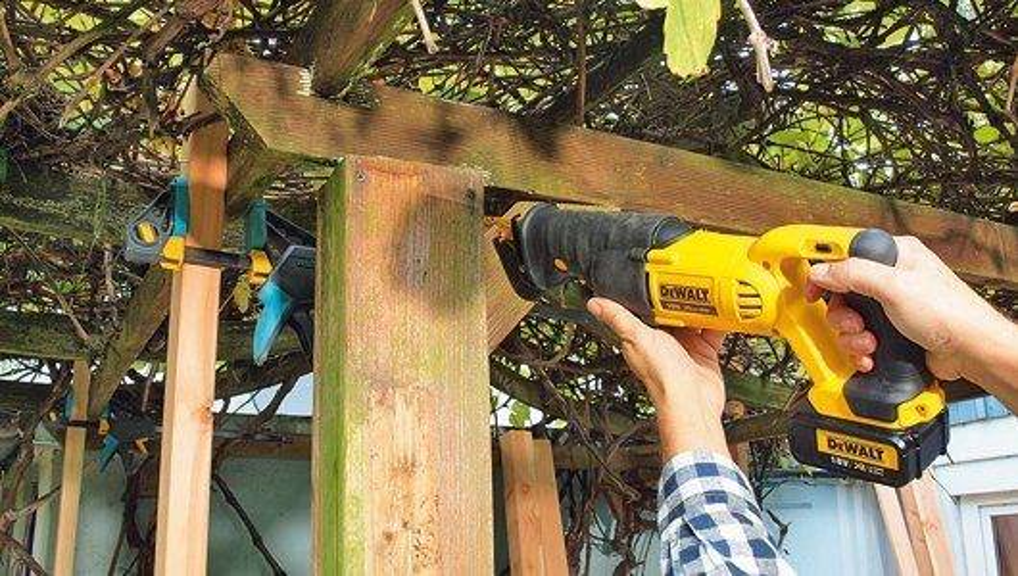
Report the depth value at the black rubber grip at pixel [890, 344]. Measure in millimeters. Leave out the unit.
1384
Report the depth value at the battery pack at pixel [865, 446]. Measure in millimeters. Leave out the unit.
1415
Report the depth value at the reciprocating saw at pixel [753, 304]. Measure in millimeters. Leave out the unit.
1419
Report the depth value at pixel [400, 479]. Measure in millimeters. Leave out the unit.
1571
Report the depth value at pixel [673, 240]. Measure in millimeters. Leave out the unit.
1481
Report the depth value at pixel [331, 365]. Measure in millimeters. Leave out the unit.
1614
